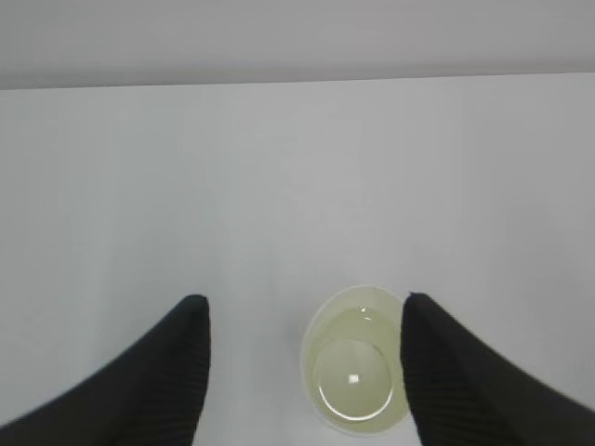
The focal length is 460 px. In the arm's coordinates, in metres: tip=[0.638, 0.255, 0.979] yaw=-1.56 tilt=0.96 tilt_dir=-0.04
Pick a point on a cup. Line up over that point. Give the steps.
Cup: at (357, 372)
Spot straight below the gripper: (278, 441)
Gap right in the picture ≈ 0.052 m
Gap up in the picture ≈ 0.042 m
Picture right, in the arm's axes = (cos(yaw), sin(yaw)) = (cos(-1.56), sin(-1.56)) = (0.011, -1.000)
Picture up, in the arm's axes = (-sin(yaw), cos(yaw)) = (1.000, 0.011)
Move = gap right · picture right + gap up · picture up = 0.052 · (0.011, -1.000) + 0.042 · (1.000, 0.011) = (0.043, -0.052) m
Target = tip + move = (0.638, 0.255) + (0.043, -0.052) = (0.681, 0.203) m
Length of the move = √(0.043² + (-0.052)²) = 0.067 m
Already lined up (within 0.02 m)? 0.067 ≥ 0.02, so no
